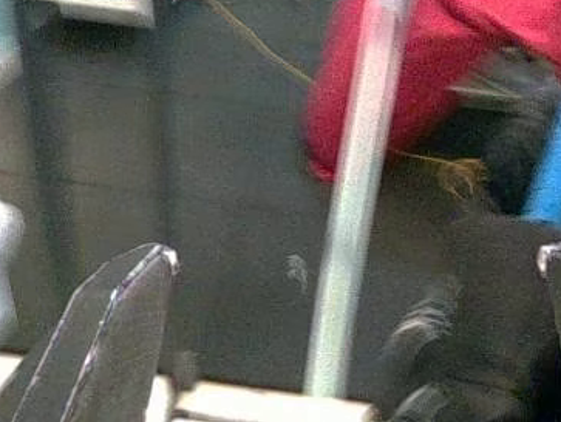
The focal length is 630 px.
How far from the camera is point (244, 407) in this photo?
1032 mm

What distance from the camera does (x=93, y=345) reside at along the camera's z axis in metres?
0.08

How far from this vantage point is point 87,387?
7.6cm

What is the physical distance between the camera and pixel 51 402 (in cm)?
7.2

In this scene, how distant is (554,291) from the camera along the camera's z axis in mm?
104
